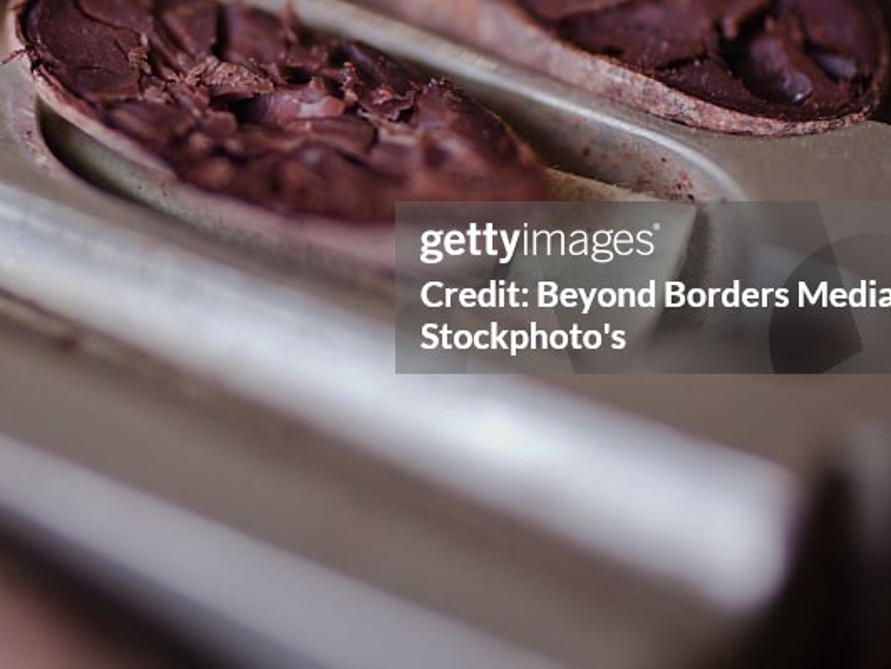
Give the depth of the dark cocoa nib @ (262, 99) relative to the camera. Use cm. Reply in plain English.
The dark cocoa nib @ (262, 99) has a depth from the camera of 7.5 centimetres.
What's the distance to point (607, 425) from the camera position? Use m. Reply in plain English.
In camera coordinates, point (607, 425) has a depth of 0.066 metres.
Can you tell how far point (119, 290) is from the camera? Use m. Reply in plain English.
In camera coordinates, point (119, 290) has a depth of 0.071 metres.
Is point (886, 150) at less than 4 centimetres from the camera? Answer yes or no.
No.
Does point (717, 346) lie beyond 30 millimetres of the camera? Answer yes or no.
Yes.
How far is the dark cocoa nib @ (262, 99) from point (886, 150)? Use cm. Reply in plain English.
As the crow flies, the dark cocoa nib @ (262, 99) to point (886, 150) is 2.0 centimetres.
